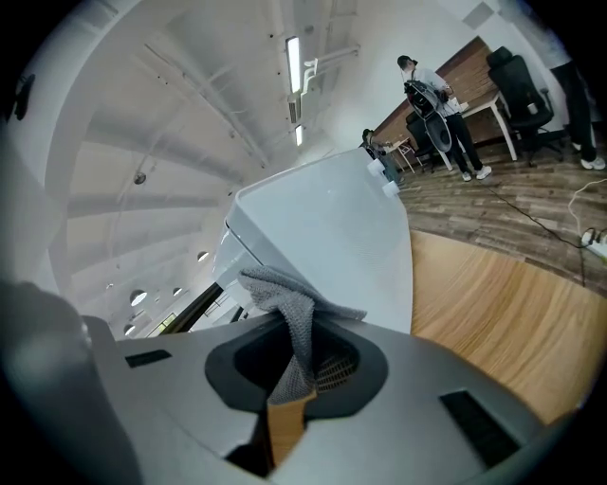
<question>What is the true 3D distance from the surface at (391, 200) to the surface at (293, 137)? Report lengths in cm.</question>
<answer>approx. 602.1 centimeters</answer>
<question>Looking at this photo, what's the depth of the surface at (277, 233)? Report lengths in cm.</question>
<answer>approx. 9.6 centimeters</answer>
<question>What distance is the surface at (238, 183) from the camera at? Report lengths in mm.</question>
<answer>approx. 5370 millimeters</answer>
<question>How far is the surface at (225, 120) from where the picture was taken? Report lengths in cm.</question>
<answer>approx. 212.7 centimeters</answer>
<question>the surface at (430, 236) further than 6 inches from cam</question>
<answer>yes</answer>
